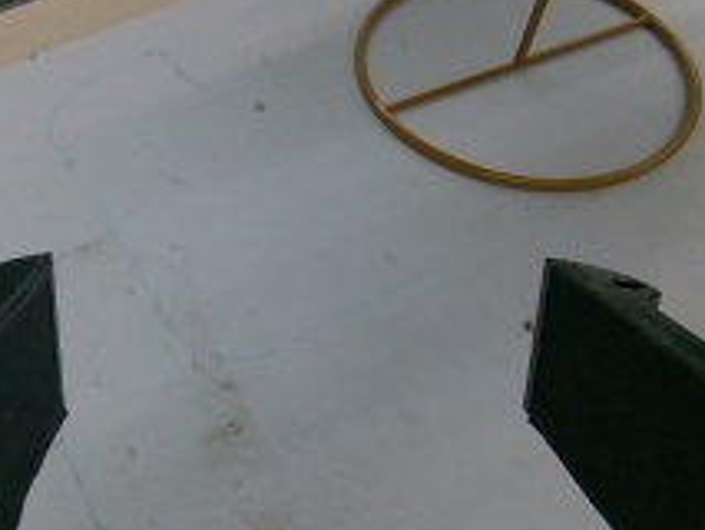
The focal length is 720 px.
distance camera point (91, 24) 37.5 cm
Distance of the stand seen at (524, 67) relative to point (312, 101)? 10.6 cm
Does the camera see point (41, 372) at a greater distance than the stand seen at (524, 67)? nope
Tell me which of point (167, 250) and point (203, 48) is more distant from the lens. point (203, 48)
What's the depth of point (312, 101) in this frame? 34.4 cm
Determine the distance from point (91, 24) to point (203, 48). 7.2 cm
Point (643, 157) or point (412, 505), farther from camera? point (643, 157)
